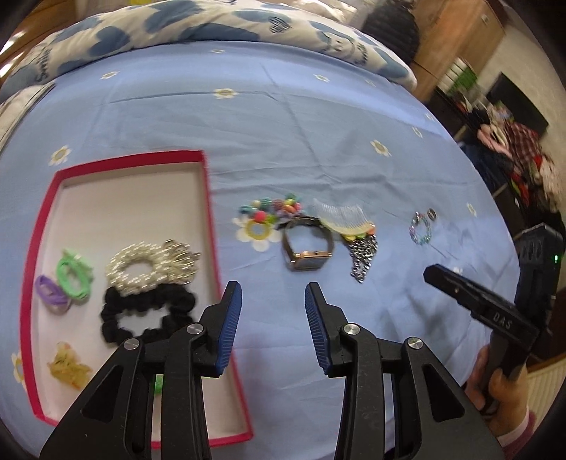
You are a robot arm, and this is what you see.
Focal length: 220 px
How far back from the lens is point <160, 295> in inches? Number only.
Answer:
6.0
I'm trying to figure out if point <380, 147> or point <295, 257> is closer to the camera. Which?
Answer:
point <295, 257>
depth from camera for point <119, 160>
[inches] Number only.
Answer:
8.0
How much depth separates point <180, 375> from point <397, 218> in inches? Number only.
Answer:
9.5
